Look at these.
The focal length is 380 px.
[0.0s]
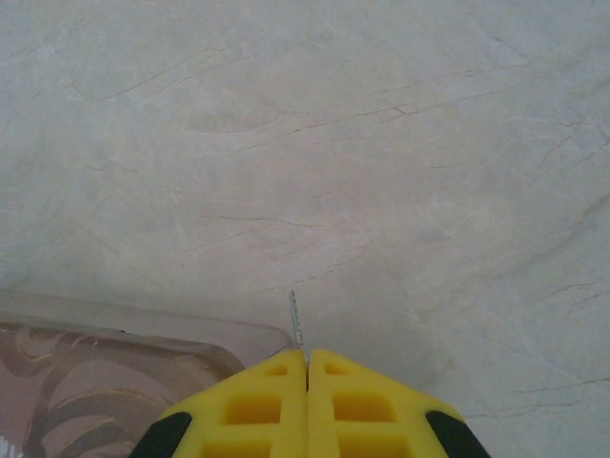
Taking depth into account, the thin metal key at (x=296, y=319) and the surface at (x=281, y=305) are 0.01 m apart.
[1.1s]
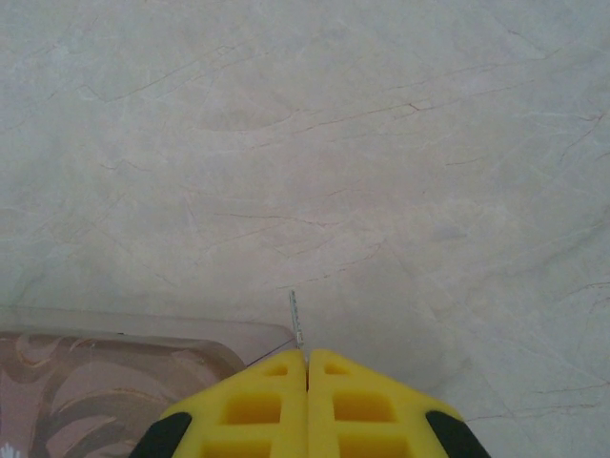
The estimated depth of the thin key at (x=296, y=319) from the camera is 0.17 m.
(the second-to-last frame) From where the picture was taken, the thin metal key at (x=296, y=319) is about 0.17 m away.
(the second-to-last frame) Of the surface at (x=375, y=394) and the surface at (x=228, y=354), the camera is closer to the surface at (x=375, y=394).
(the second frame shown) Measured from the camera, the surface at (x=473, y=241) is 0.16 m away.
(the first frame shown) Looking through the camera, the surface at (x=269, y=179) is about 0.18 m away.
